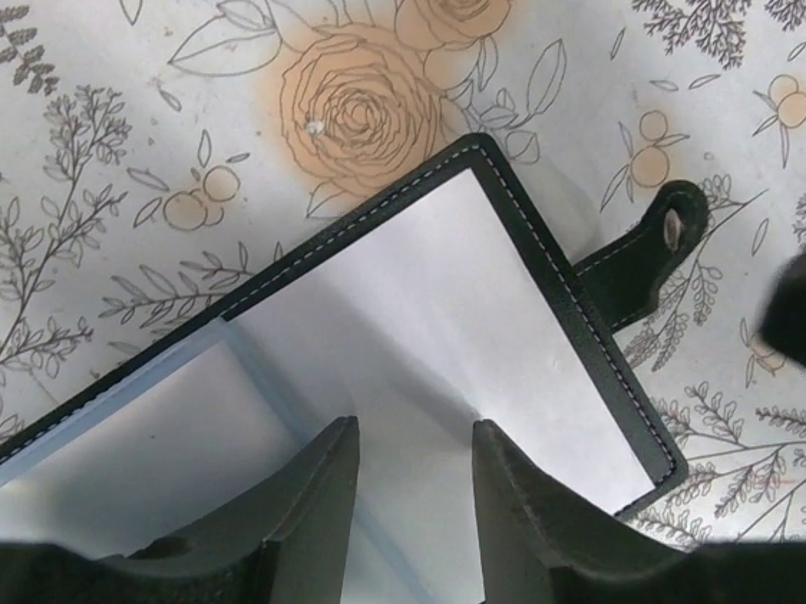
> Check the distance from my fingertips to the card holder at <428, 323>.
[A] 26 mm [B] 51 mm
A
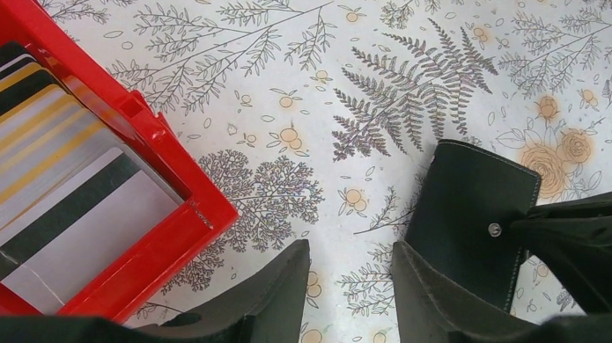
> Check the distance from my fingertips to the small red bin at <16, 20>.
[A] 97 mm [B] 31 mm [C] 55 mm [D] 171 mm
D
